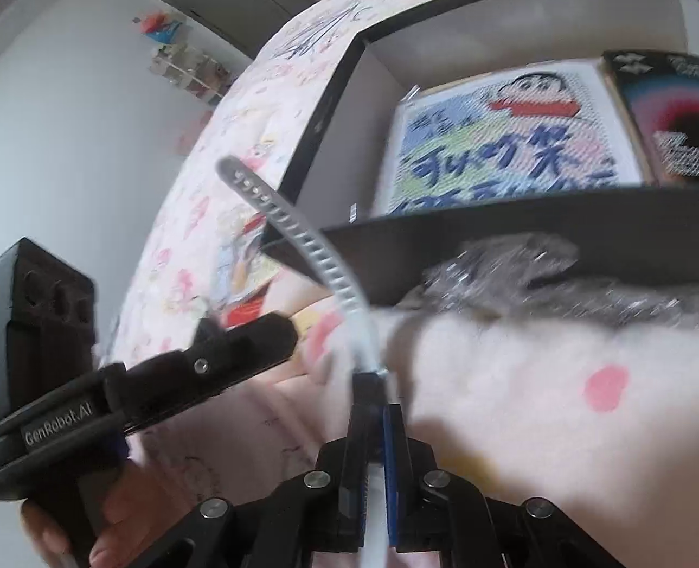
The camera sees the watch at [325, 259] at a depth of 13.5 cm.
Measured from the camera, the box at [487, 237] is 10.5 cm away.
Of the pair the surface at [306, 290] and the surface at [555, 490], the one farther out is the surface at [306, 290].
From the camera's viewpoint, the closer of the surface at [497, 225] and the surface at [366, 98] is the surface at [497, 225].
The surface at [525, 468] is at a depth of 9.1 cm.
